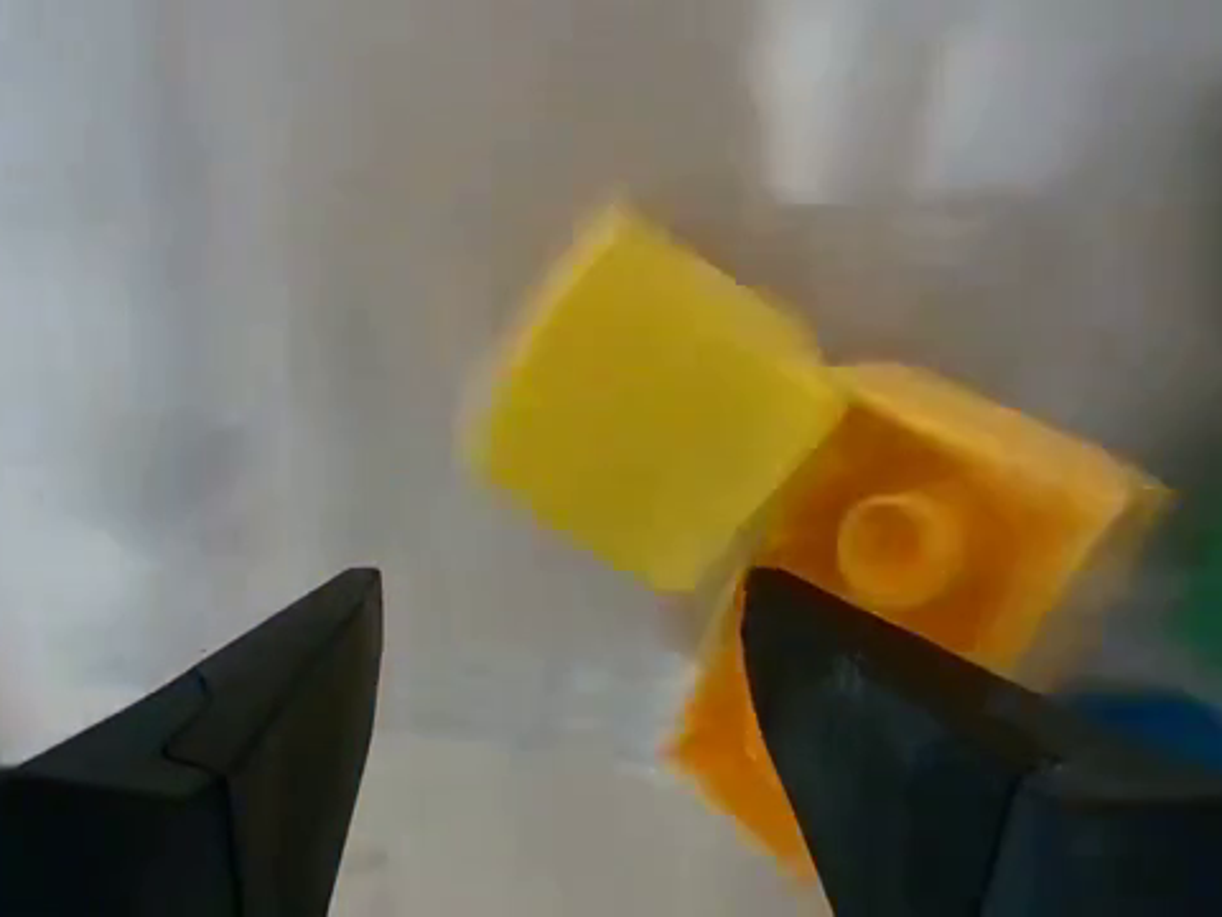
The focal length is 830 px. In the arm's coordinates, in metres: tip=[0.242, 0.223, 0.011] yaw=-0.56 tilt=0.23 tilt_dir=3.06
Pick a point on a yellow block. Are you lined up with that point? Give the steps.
Yellow block: pixel (663, 406)
Going straight down, the gripper lands at: (589, 532)
Offset right in the image ≈ 0.008 m
Offset up in the image ≈ 0.030 m
Image right, in the arm's axes = (cos(yaw), sin(yaw)) = (cos(-0.56), sin(-0.56)) = (0.847, -0.531)
Image up, in the arm's axes = (-sin(yaw), cos(yaw)) = (0.531, 0.847)
Move = offset right · image right + offset up · image up = 0.008 · (0.847, -0.531) + 0.030 · (0.531, 0.847) = (0.023, 0.021) m
New position = tip + move = (0.242, 0.223) + (0.023, 0.021) = (0.265, 0.244) m
Distance to move = √(0.023² + 0.021²) = 0.031 m
Lined up (within 0.02 m)? 0.031 ≥ 0.02, so no
